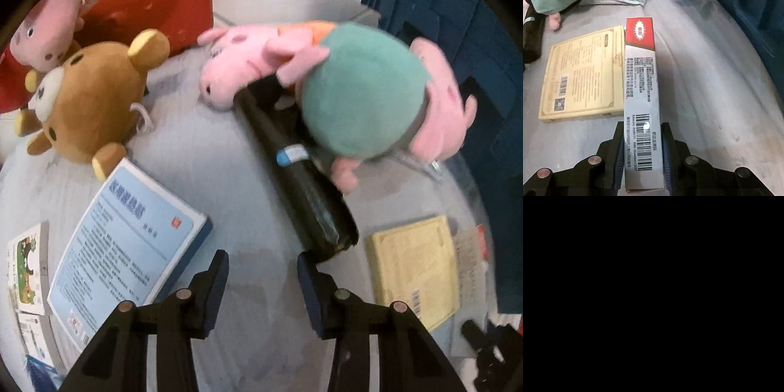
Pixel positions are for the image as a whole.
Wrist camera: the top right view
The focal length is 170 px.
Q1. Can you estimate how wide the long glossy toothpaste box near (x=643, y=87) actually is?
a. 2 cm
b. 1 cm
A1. a.

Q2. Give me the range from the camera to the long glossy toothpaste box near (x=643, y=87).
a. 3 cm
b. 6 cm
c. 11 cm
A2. c.

